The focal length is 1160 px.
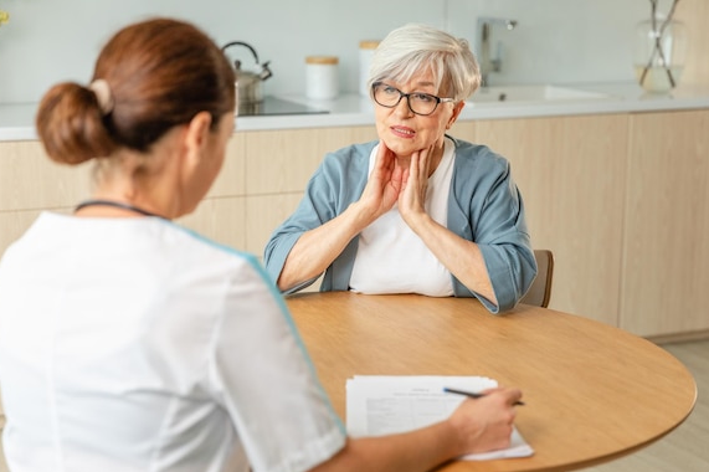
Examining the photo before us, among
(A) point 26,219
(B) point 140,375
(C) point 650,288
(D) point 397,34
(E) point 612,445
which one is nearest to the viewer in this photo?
(B) point 140,375

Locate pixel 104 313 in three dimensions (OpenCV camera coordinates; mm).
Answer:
(-284, 88, 1320)

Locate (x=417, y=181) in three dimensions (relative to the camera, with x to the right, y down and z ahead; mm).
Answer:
(125, -107, 2295)

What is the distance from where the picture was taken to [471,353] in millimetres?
1985

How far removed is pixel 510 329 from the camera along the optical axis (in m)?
2.13

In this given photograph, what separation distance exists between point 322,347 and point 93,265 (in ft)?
2.37

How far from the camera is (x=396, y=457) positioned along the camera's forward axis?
57.9 inches

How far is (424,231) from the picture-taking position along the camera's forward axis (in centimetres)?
226

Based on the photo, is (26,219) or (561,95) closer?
(26,219)

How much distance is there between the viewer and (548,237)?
400 cm

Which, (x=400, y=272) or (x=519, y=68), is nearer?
(x=400, y=272)

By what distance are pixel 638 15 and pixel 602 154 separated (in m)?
0.97

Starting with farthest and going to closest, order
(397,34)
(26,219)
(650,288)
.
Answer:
(650,288) > (26,219) > (397,34)

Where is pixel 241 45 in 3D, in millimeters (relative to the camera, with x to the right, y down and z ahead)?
(-387, -653, 3973)

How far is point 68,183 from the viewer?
334 centimetres

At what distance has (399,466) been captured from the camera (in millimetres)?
1475

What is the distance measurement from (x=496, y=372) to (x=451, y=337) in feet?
0.61

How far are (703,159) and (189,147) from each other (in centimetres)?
312

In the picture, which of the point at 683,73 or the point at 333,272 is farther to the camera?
the point at 683,73

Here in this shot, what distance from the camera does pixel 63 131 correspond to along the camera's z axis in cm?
138

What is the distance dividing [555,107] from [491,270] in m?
1.83

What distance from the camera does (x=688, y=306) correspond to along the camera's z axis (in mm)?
4264

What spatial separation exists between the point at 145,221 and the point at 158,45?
0.68ft
